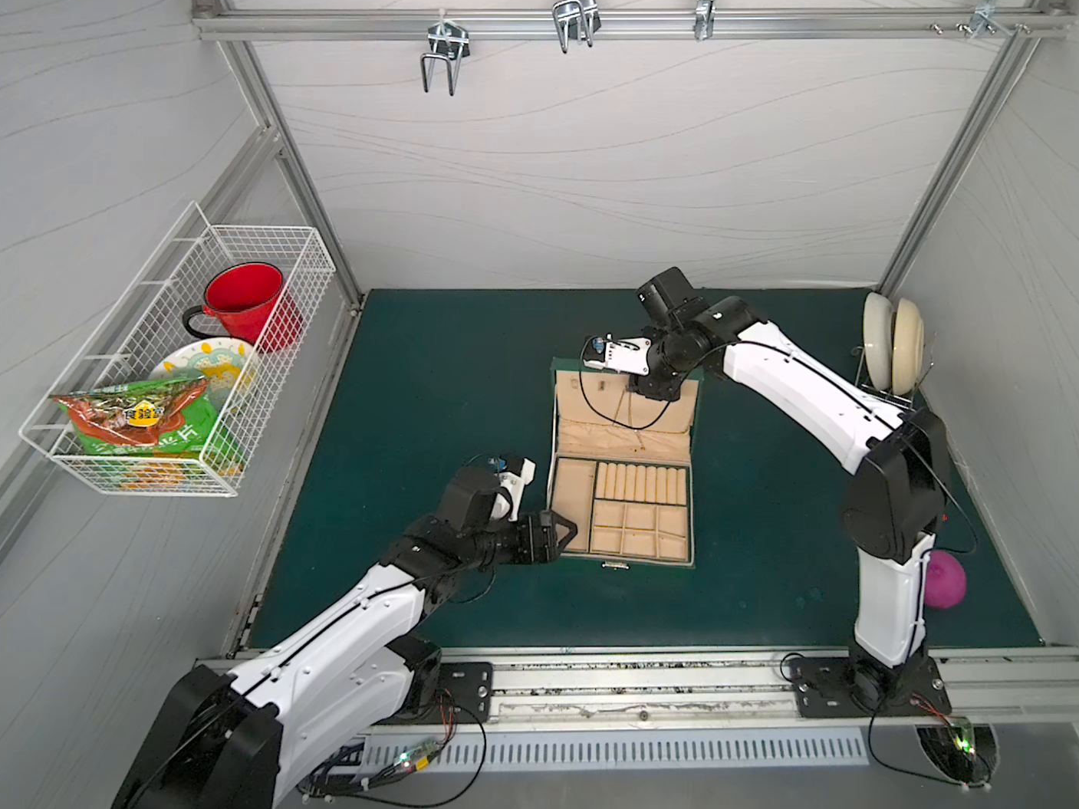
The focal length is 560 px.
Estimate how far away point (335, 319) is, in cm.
121.9
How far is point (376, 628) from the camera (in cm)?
53.3
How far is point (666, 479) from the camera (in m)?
0.90
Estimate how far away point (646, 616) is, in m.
0.81
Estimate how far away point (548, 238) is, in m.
1.16
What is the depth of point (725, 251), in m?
1.21
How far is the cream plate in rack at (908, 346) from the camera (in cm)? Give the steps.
True size ≈ 16.3 cm
Endpoints: (908, 299), (908, 392)
Size in the image = 392 - 299 = 93 px
Depth = focal length * true size / size in the image = 560 * 16.3 / 93 = 98.2 cm
